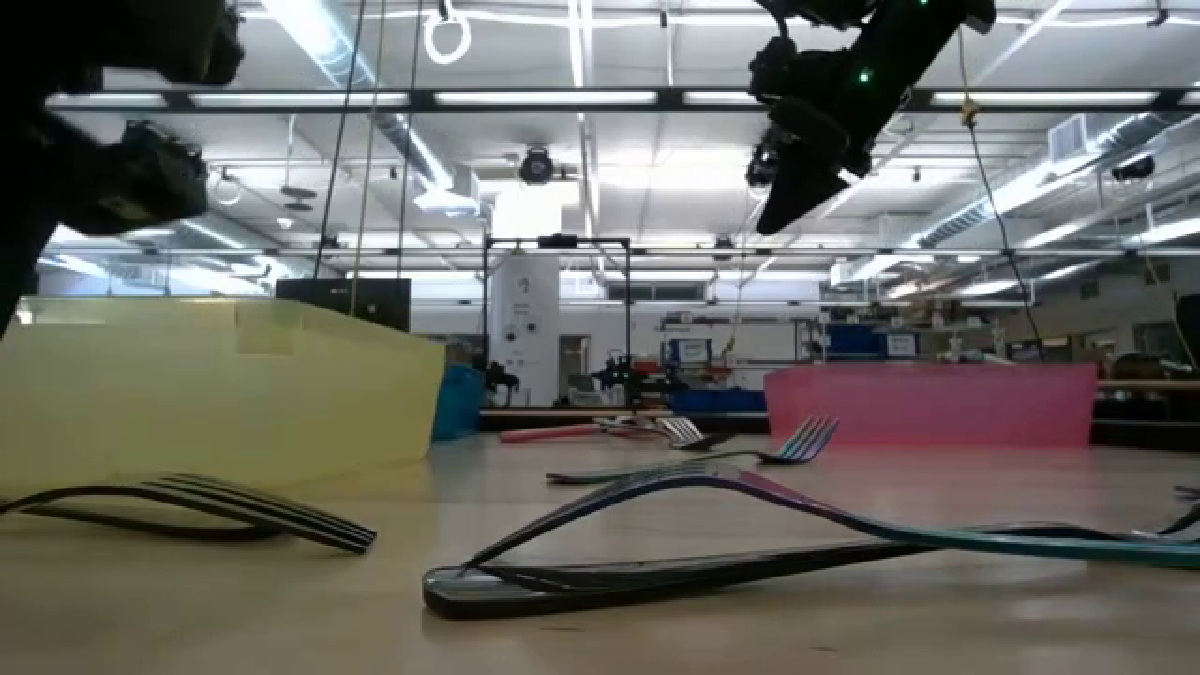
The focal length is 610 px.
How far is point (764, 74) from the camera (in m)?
0.466
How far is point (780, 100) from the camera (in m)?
0.416
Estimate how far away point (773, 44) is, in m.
0.460
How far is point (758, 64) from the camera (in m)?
0.467
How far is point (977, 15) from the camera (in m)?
0.422
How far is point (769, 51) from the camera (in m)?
0.462
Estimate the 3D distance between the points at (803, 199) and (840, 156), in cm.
7.6
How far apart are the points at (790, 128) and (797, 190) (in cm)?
7.9
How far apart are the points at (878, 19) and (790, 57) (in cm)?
6.5
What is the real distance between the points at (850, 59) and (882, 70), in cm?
2.5
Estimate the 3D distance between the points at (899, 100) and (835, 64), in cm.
5.4
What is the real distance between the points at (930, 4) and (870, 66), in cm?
5.1
